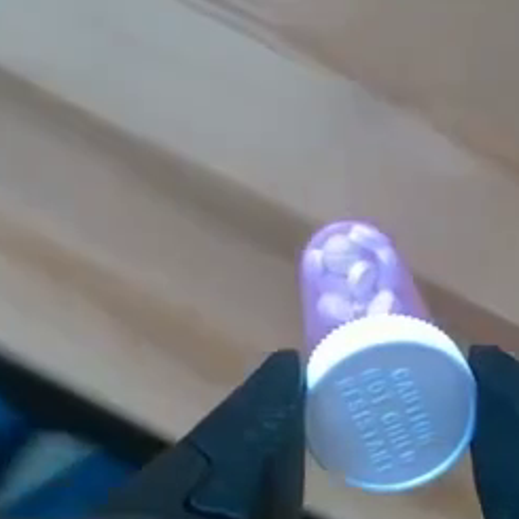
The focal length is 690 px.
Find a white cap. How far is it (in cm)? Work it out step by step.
Location: (388, 373)
Opposite edges: (390, 314), (390, 492)
Apparent size = 492 − 314 = 178 px
True size ≈ 2.7 cm
Depth = focal length × true size ÷ apparent size = 690 × 2.7 ÷ 178 = 10.5 cm
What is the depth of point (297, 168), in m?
0.177
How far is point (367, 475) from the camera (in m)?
0.101
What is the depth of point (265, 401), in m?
0.085
